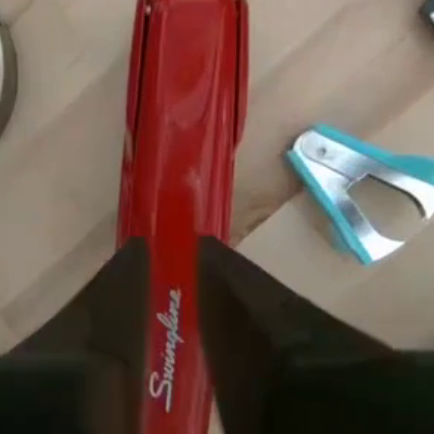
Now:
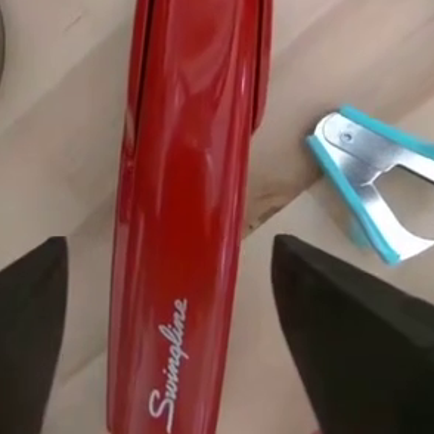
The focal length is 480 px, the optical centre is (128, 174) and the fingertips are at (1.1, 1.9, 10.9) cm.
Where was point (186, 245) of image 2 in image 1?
[179, 242]
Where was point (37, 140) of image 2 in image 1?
[44, 163]
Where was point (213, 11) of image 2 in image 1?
[197, 44]
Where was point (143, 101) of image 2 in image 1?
[140, 124]
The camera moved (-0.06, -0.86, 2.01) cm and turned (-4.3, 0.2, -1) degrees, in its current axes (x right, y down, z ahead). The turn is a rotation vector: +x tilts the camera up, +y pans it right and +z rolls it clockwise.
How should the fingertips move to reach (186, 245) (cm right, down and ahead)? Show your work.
Match in image 1: (179, 242)
Lens distortion: small
Without the rotation = (179, 242) rotated by (4.3, -0.2, 1) degrees = (176, 206)
Shift in y = 206 - 245 = -39 px
Pixels from centre = 206 - 174 = 32 px
Depth = (focal length * move down - pixels from centre * move ahead) / shift = (480 * (-0.86) - 32 * 2.01) / (-39) = (-412.8 - 64.32) / (-39) = -477.12 / (-39) = 12.2 cm
Right of the camera = (x - centre x) * depth / focal length = (186 - 128) * 12.2 / 480 = 1.5 cm
Down from the camera = (y - centre y) * depth / focal length = (245 - 174) * 12.2 / 480 = 1.8 cm
Offset = (right, down, depth) - fingertips = (1.5, 1.8, 12.2) - (1.1, 1.9, 10.9) = (0.4, -0.1, 1.3) cm
Would closing now pinch that exact spot? maybe
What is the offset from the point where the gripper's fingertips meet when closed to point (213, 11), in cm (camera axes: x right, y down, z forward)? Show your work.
Match in image 1: (197, 44)
Lens distortion: small
Without the rotation = (197, 44) rotated by (4.3, -0.2, 1) degrees = (200, 6)
Shift in x = 200 - 213 = -13 px
Pixels from centre = 200 - 128 = 72 px
Depth = (focal length * move right - pixels from centre * move ahead) / shift = (480 * (-0.06) - 72 * 2.01) / (-13) = (-28.8 - 144.72) / (-13) = -173.52 / (-13) = 13.3 cm
Right of the camera = (x - centre x) * depth / focal length = (213 - 128) * 13.3 / 480 = 2.4 cm
Down from the camera = (y - centre y) * depth / focal length = (11 - 174) * 13.3 / 480 = -4.5 cm
Offset = (right, down, depth) - fingertips = (2.4, -4.5, 13.3) - (1.1, 1.9, 10.9) = (1.3, -6.4, 2.4) cm
Would closing now pinch that exact spot? no
